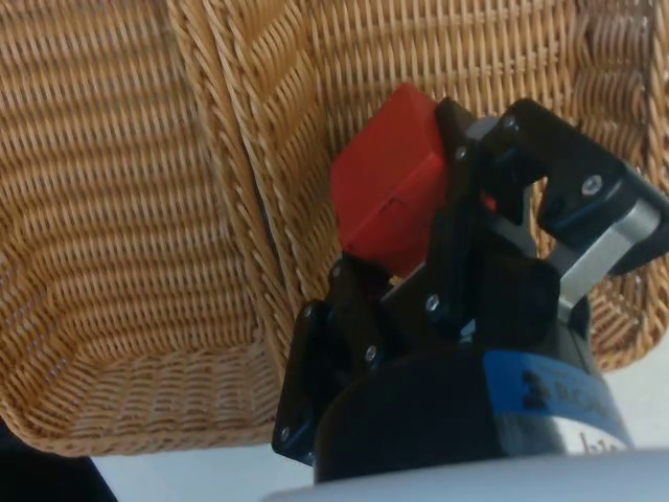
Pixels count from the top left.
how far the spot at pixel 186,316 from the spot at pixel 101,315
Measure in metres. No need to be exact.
0.06 m

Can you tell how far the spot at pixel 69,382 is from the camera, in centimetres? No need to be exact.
44 cm

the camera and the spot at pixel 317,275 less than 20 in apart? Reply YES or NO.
YES

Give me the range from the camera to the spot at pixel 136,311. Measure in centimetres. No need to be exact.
42 cm

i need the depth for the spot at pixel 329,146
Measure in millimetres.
345 mm

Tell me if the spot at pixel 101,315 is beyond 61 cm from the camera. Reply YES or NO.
NO

